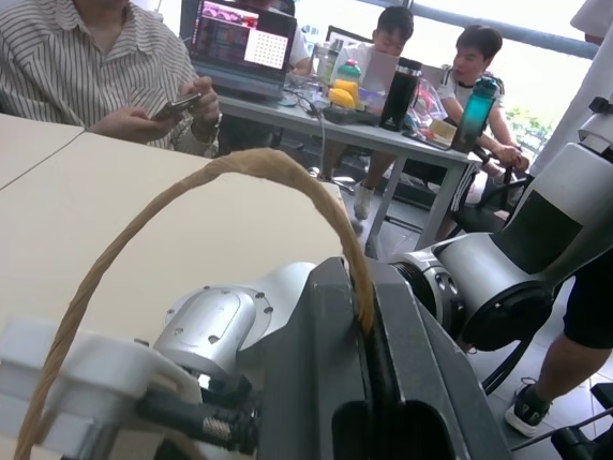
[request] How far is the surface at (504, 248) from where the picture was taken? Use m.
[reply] About 0.290 m.
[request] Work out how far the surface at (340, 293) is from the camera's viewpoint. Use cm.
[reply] Approximately 7.4 cm.
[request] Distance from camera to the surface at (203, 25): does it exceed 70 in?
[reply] no
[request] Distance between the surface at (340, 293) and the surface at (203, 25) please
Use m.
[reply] Around 1.287 m, point to point.
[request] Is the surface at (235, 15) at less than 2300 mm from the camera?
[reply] yes
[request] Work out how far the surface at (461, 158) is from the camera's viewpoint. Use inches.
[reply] I'd say 45.1 in.
